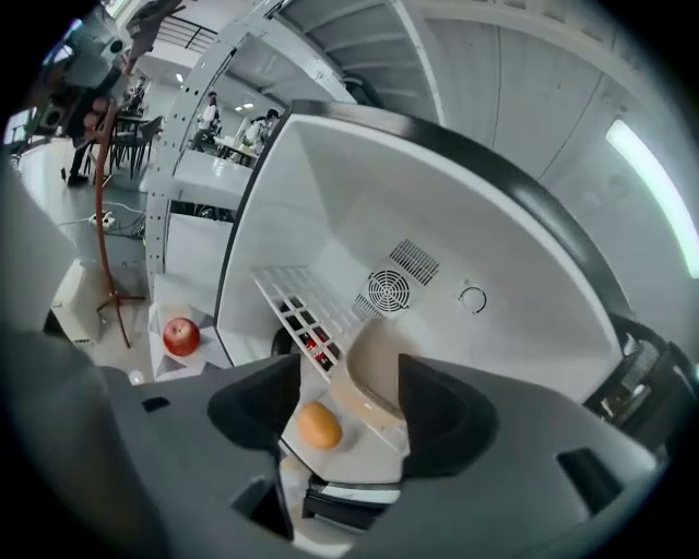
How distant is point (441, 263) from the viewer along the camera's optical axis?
0.869 feet

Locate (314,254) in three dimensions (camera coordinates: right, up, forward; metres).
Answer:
(-0.080, 0.050, 0.366)

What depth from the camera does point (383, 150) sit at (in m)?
0.11

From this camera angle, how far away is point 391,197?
30.3 centimetres

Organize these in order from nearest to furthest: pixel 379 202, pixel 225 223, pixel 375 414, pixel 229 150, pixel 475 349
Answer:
pixel 375 414 < pixel 475 349 < pixel 379 202 < pixel 225 223 < pixel 229 150

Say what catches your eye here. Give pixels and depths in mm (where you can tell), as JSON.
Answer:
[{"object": "orange", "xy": [320, 427]}, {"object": "shallow beige container", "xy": [369, 367], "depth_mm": 192}]

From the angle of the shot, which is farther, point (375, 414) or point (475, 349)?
point (475, 349)

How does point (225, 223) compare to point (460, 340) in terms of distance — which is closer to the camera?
point (460, 340)

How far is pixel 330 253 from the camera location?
1.225 ft

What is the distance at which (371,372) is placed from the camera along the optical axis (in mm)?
186

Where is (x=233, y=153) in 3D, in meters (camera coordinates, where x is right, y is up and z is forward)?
(-1.530, 1.630, 1.596)

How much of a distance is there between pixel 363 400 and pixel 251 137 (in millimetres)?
2753

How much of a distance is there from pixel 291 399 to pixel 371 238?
0.30 m

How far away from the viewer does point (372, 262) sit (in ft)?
1.07

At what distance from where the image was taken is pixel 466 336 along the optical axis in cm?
23.6

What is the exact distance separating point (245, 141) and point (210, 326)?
2463mm

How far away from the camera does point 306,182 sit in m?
0.23

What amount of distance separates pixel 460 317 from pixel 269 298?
1.039 feet
